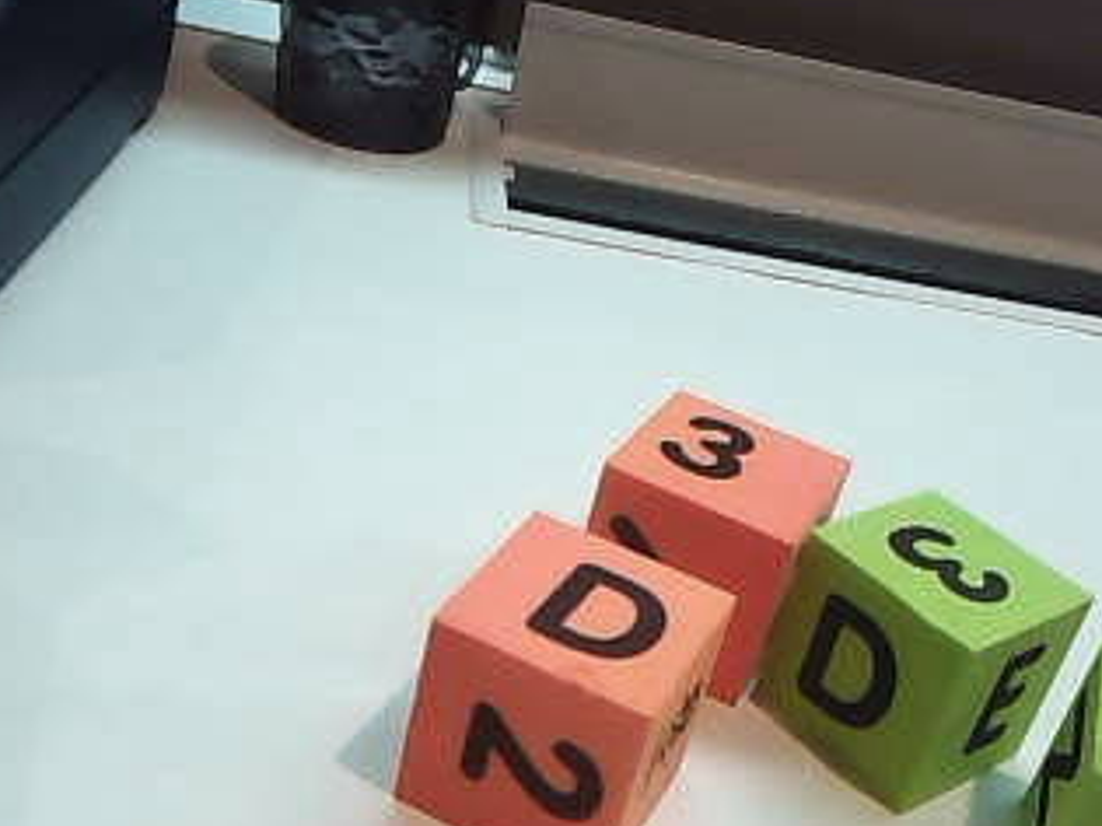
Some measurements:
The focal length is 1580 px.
<question>The green block at <921, 635> — how wide is it in reality?</question>
<answer>approximately 69 mm</answer>
